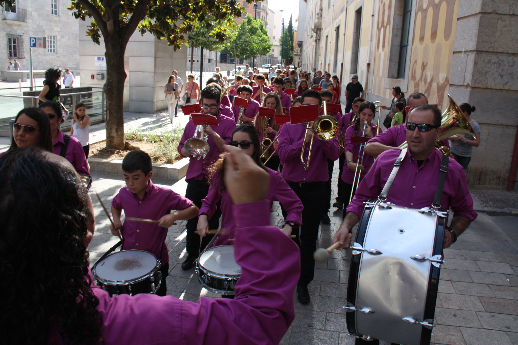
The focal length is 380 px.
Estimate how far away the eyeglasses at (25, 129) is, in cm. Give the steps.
Edge pixels: (12, 125), (39, 130)
Physical size ≈ 21.5 cm
Size in the image = √((39 - 12)² + (130 - 125)²) = 27 px
Depth = focal length × physical size / size in the image = 380 × 21.5 / 27 = 302.6 cm
